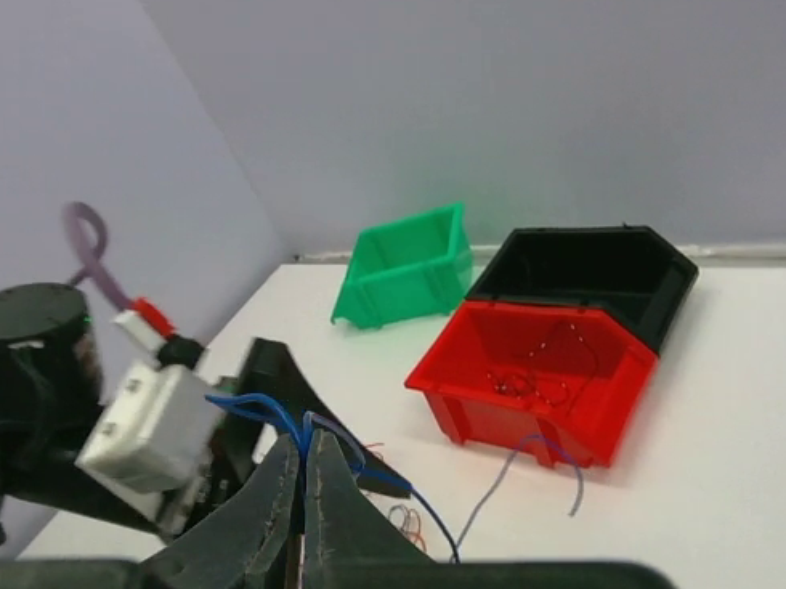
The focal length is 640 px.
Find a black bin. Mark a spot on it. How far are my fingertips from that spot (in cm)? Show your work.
Where the fingertips would meet: at (308, 447), depth ≈ 14.9 cm
Black bin: at (624, 272), depth ≈ 62.9 cm
Ahead = object depth − fingertip depth = 62.9 − 14.9 = 48.0 cm
Right of the fingertips ≈ 29.9 cm
Down from the fingertips ≈ -11.2 cm
Total distance = √(ahead² + right² + down²) = √(48.0² + 29.9² + (-11.2)²) = 57.6 cm
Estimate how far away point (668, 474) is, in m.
0.488
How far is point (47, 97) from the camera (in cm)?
77.1
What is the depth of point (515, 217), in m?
0.777
